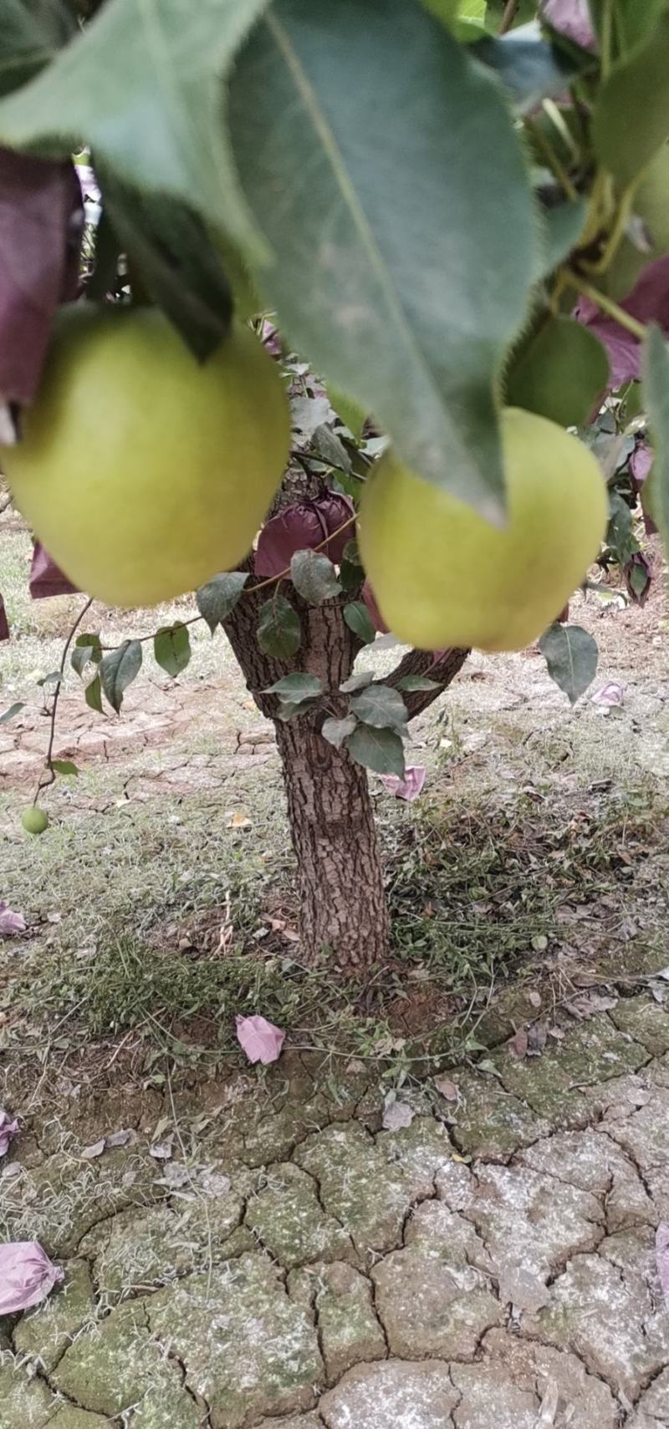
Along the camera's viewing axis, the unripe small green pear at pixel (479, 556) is 356 millimeters out.
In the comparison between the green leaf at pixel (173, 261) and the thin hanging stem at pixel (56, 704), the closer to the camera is the green leaf.
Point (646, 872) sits 1308 millimeters from the camera.
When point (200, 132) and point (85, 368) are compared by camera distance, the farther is point (85, 368).
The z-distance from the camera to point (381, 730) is 858 millimeters.
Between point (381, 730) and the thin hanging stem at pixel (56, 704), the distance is 482 millimeters.
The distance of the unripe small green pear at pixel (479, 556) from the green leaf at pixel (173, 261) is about 118 millimeters.
